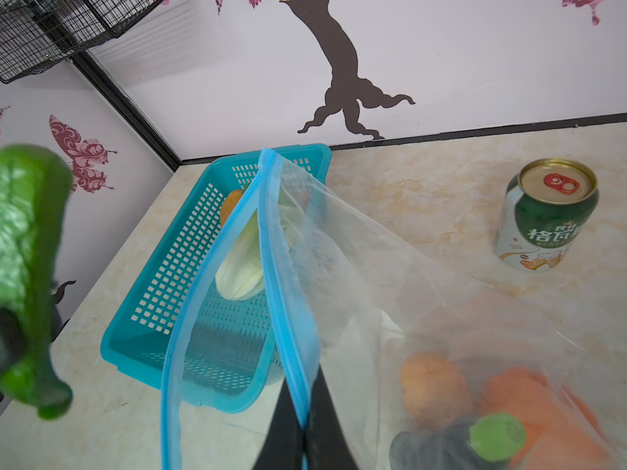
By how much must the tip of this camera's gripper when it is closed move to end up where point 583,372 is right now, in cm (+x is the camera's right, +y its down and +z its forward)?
(25.4, 7.2, 16.4)

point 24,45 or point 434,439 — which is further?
point 24,45

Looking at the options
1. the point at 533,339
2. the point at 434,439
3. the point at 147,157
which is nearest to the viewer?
the point at 434,439

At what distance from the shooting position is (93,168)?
2.086ft

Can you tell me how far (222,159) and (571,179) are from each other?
1.600 ft

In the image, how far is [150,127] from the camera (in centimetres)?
73.1

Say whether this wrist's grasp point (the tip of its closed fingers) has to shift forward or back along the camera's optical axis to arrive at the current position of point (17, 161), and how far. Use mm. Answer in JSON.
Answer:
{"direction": "back", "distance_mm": 21}

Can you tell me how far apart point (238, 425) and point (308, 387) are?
0.329m

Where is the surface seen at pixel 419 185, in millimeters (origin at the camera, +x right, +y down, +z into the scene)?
(172, -78, 438)

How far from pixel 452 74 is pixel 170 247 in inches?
21.27

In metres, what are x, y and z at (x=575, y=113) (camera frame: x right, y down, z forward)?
(0.412, -0.181, 0.425)

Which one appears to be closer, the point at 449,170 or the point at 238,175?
the point at 449,170

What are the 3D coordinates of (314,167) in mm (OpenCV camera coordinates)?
(0, -106, 435)

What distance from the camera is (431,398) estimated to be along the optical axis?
260 millimetres

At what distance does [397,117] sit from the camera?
51.7cm

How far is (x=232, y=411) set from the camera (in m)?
0.243

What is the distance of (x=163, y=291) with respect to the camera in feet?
1.367

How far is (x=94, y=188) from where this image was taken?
2.109 ft

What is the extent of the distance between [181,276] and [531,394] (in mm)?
464

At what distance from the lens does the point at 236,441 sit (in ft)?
1.074

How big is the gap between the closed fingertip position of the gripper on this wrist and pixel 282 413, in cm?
2.6

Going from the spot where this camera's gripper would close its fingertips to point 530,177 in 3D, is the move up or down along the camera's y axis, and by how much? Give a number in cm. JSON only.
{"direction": "up", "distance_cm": 9.8}

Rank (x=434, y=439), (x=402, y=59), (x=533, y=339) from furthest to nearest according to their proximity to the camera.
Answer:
(x=402, y=59) → (x=533, y=339) → (x=434, y=439)

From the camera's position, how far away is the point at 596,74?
38.6 centimetres

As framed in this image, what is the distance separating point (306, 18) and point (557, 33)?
363mm

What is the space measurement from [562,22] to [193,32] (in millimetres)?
596

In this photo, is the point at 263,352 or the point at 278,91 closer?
the point at 263,352
